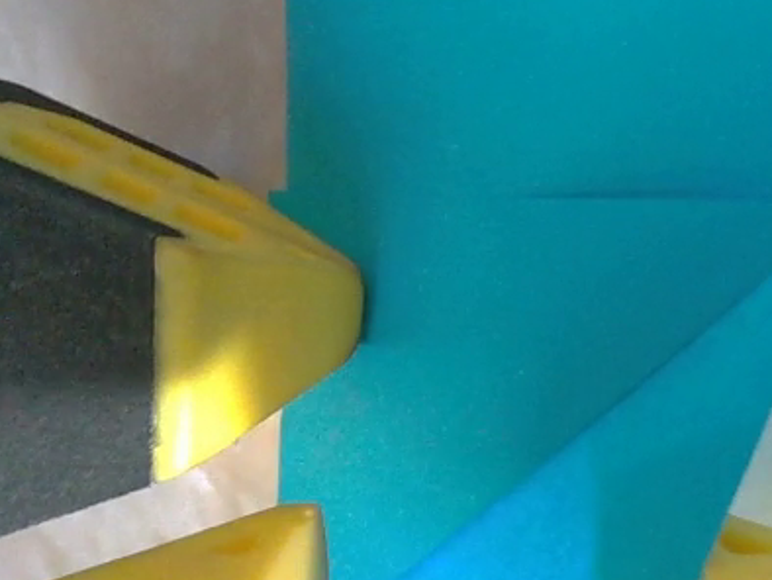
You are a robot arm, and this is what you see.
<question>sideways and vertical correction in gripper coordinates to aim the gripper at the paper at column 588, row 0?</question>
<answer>1.3 cm to the right and 5.8 cm up</answer>
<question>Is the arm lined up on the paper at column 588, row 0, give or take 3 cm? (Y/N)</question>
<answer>N</answer>
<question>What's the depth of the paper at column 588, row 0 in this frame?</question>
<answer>10.5 cm</answer>
